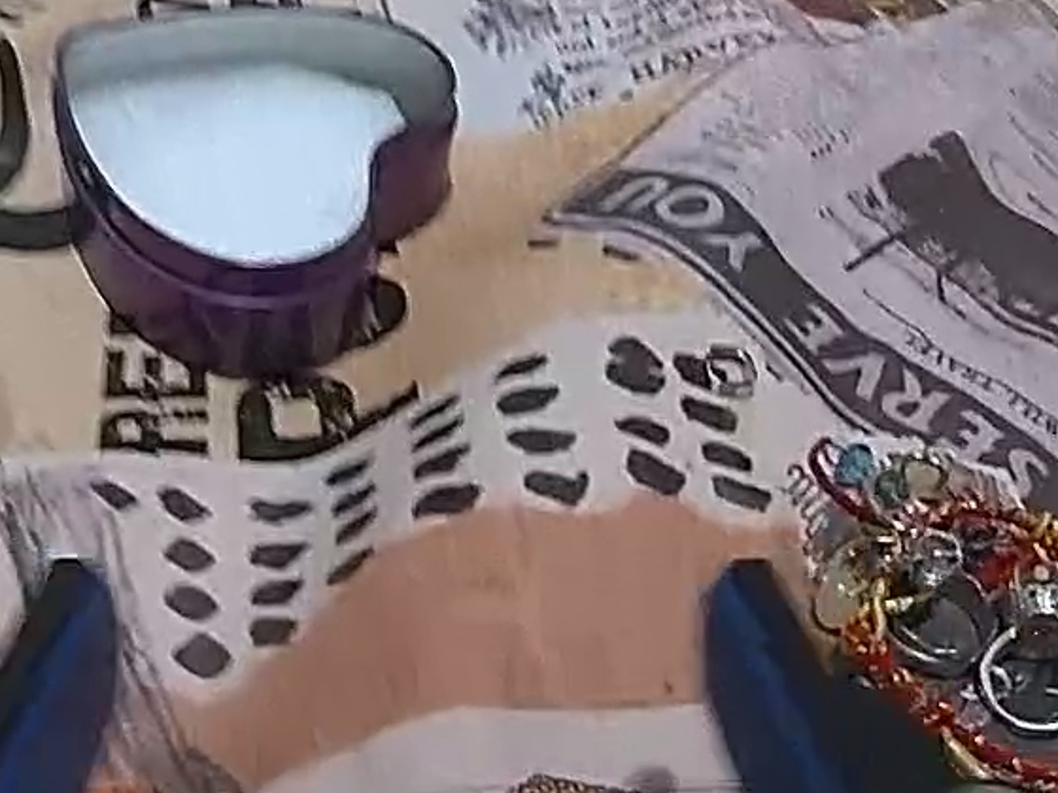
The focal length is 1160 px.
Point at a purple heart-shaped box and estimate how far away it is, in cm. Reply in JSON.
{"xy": [216, 312], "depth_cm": 24.5}
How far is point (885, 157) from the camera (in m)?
0.297
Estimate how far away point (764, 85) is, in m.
0.304
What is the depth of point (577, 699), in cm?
16.0
